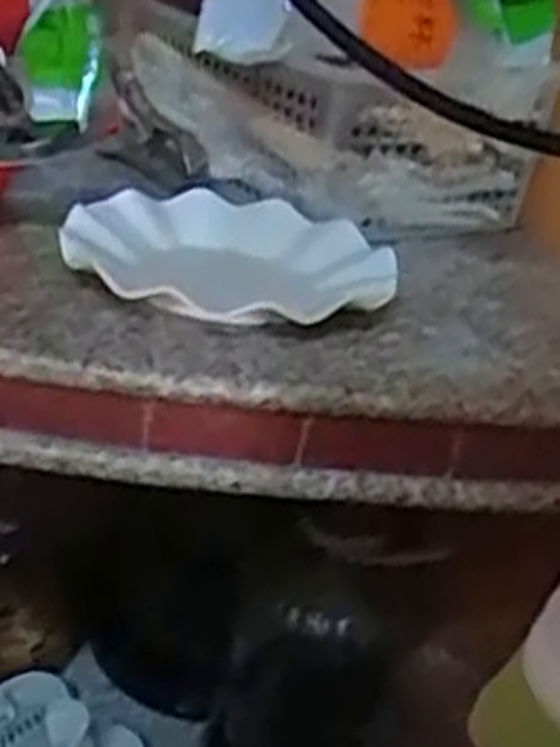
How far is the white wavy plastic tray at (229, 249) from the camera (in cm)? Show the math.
Endpoints: (58, 229), (397, 285)
Physical size ~ 19.2 cm
Size in pixels = sqrt((397 - 58)**2 + (285 - 229)**2) = 344 px
Focal length ~ 1260 px
Distance from the camera = focal length * physical size / size in pixels = 1260 * 19.2 / 344 = 70.3 cm
